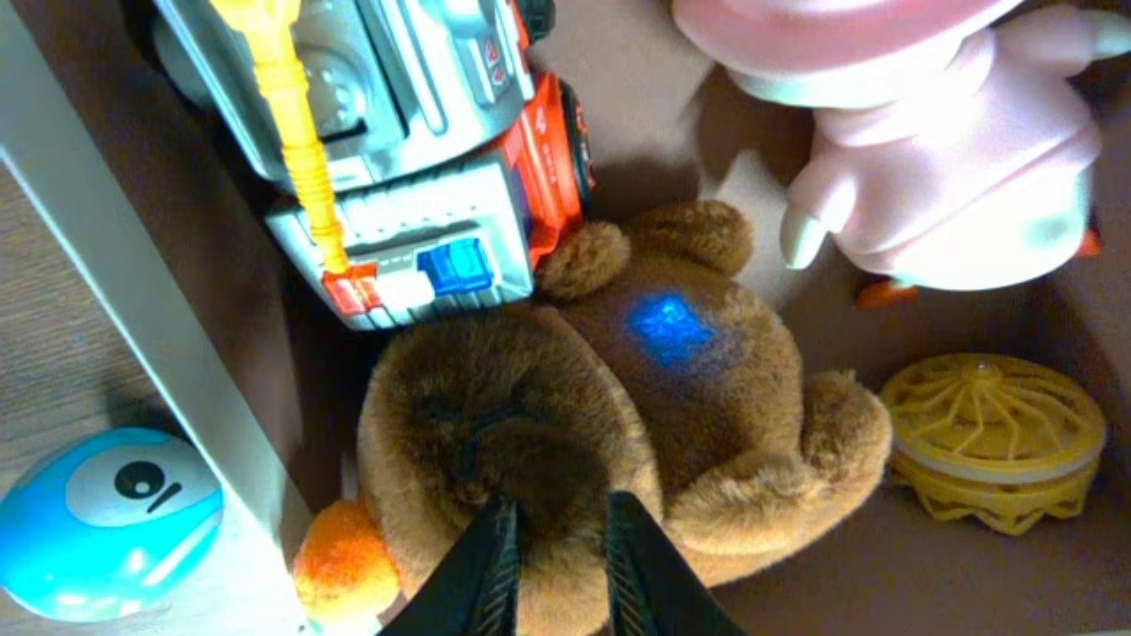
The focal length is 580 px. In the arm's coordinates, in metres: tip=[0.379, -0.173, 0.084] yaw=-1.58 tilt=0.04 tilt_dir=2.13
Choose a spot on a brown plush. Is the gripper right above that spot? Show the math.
Brown plush: pixel (626, 387)
Going straight down, the gripper lands at: (562, 521)
Offset right in the picture ≈ 0.012 m
Offset up in the picture ≈ 0.010 m
Picture right, in the arm's axes = (cos(yaw), sin(yaw)) = (cos(-1.58), sin(-1.58)) = (-0.009, -1.000)
Picture up, in the arm's axes = (-sin(yaw), cos(yaw)) = (1.000, -0.009)
Move = offset right * picture right + offset up * picture up = 0.012 * (-0.009, -1.000) + 0.010 * (1.000, -0.009) = (0.010, -0.012) m
Target = tip + move = (0.379, -0.173) + (0.010, -0.012) = (0.389, -0.185) m
Length of the move = sqrt(0.010^2 + (-0.012)^2) = 0.016 m
Lined up (within 0.02 m)? 0.016 < 0.02, so yes
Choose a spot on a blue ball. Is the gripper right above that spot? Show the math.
Blue ball: pixel (112, 511)
Going straight down, the gripper lands at: (562, 521)
Offset right in the picture ≈ -0.135 m
Offset up in the picture ≈ -0.056 m
Picture right, in the arm's axes = (cos(yaw), sin(yaw)) = (cos(-1.58), sin(-1.58)) = (-0.009, -1.000)
Picture up, in the arm's axes = (-sin(yaw), cos(yaw)) = (1.000, -0.009)
Move = offset right * picture right + offset up * picture up = -0.135 * (-0.009, -1.000) + (-0.056) * (1.000, -0.009) = (-0.055, 0.136) m
Target = tip + move = (0.379, -0.173) + (-0.055, 0.136) = (0.324, -0.037) m
Length of the move = sqrt((-0.055)^2 + 0.136^2) = 0.147 m
Lined up (within 0.02 m)? 0.147 >= 0.02, so no
